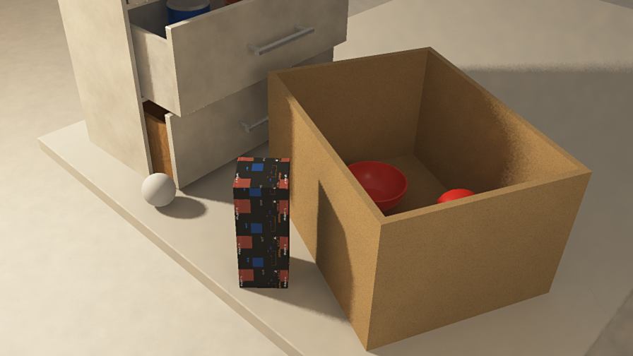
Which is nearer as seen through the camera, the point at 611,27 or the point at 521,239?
the point at 521,239

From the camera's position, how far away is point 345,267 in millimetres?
819

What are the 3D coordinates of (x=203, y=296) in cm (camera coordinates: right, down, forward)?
(-38.1, 39.7, 205.9)

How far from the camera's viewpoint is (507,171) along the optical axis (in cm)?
92.3

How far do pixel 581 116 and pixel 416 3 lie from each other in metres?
0.72

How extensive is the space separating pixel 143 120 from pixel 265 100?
0.760ft

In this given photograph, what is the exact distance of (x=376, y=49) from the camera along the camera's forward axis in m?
1.58

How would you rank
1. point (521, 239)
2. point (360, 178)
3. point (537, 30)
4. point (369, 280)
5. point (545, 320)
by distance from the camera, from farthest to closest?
point (537, 30), point (360, 178), point (545, 320), point (521, 239), point (369, 280)

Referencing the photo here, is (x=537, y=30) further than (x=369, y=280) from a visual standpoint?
Yes

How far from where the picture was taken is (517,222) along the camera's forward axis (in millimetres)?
778

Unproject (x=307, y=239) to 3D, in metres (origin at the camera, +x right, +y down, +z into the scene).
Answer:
(-0.014, 0.097, 0.959)

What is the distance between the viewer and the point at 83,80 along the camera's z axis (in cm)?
110.1

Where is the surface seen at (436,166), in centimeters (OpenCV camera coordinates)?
(21.8, -2.1, 111.8)

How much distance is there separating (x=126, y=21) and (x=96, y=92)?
0.696ft

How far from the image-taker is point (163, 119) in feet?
4.06

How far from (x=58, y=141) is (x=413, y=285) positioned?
78.4 cm

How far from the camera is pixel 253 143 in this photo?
117.2cm

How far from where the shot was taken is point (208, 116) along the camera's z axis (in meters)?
1.05

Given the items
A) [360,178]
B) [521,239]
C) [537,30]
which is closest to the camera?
[521,239]

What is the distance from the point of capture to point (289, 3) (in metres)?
1.04

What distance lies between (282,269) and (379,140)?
14.54 inches

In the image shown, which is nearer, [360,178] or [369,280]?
[369,280]

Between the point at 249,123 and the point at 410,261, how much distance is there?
50.6 cm
